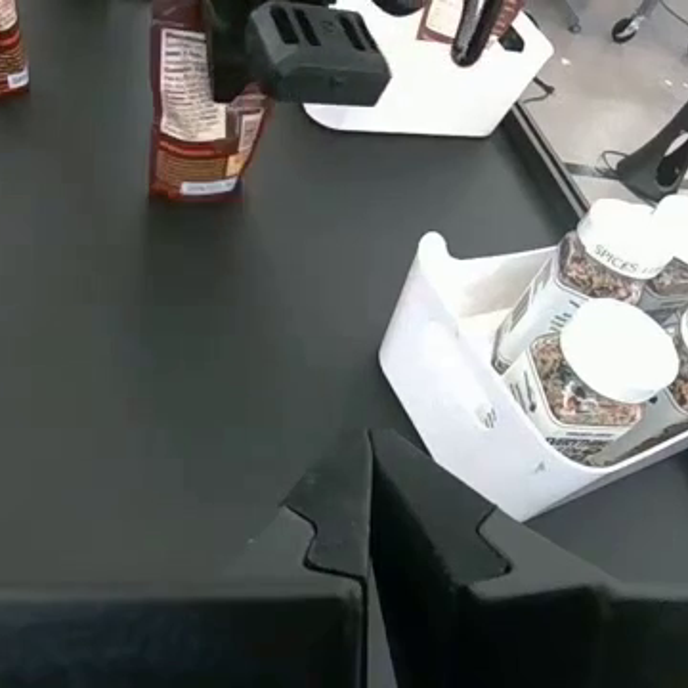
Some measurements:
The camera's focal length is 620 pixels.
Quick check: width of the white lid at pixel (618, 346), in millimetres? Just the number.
44

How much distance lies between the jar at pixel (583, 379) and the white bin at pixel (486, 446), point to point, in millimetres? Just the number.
55

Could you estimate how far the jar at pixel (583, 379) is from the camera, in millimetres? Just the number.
247

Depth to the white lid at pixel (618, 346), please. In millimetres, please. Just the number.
250

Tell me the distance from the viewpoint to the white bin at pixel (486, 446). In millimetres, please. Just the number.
280

